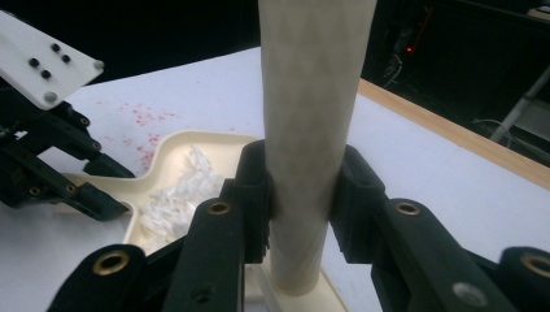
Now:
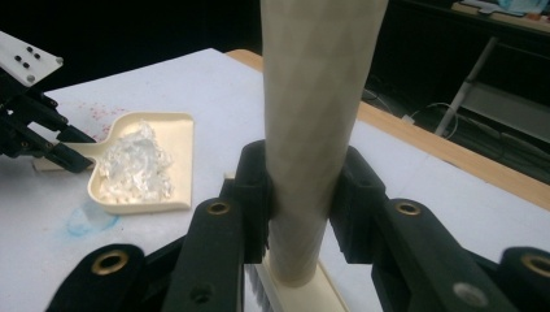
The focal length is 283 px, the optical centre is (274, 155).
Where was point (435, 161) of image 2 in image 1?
out of view
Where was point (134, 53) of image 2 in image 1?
[168, 47]
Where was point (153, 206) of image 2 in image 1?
hidden
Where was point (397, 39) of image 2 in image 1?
[443, 48]
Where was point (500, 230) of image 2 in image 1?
out of view
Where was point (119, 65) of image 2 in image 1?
[153, 58]
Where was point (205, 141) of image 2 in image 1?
hidden
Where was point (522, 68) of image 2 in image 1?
out of view
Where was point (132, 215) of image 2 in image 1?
hidden
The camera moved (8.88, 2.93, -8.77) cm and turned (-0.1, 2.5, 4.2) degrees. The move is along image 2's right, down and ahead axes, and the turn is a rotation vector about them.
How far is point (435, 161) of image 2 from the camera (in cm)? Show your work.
Same point in image 1: out of view, so can't triangulate
Estimated depth ≈ 41.0 cm
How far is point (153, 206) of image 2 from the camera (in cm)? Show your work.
Same point in image 1: hidden, so can't triangulate
Estimated depth ≈ 29.6 cm
